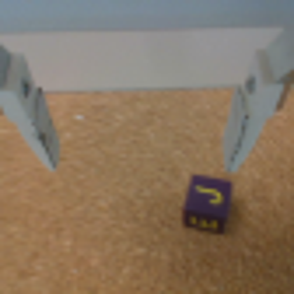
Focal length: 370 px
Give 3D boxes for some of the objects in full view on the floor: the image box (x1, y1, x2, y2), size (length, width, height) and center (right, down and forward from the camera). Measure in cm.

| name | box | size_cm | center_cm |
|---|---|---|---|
| purple cube | [182, 175, 231, 234] | [3.7, 3.6, 3.4] | [5.1, 5.0, 31.2] |

